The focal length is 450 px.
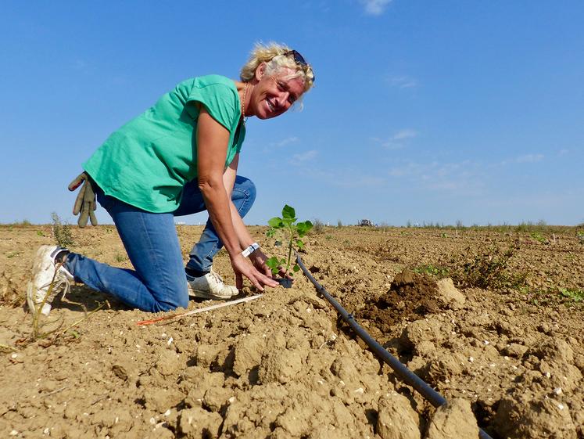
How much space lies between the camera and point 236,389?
165cm

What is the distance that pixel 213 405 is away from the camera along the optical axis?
155 cm

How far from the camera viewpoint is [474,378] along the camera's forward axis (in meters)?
1.81

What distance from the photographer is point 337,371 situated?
1.66 m

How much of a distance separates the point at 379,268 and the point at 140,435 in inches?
140

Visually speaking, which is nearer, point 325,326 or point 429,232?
point 325,326

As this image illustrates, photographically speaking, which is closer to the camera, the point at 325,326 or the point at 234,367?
the point at 234,367

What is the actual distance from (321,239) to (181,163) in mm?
7369

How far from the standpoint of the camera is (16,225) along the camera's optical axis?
47.9ft

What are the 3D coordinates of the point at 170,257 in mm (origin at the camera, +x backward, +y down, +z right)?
(-2973, 250, -811)

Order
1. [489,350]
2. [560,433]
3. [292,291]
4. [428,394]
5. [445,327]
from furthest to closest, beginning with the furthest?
[292,291] > [445,327] > [489,350] > [428,394] > [560,433]

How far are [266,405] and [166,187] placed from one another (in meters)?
1.89

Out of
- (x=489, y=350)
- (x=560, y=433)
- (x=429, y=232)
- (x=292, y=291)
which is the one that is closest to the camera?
(x=560, y=433)

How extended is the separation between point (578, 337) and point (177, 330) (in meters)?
2.30

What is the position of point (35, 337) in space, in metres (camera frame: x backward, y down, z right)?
(-2.56, 0.68, -1.47)

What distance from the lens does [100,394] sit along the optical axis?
193 centimetres

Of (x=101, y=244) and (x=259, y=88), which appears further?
(x=101, y=244)

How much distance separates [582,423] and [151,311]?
8.26 feet

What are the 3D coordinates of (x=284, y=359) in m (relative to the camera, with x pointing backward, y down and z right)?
(-1.62, 0.51, -0.03)

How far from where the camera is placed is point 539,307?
3416 millimetres

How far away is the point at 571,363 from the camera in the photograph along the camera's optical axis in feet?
5.80

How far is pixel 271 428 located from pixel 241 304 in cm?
162

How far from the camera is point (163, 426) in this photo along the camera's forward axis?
1586 mm
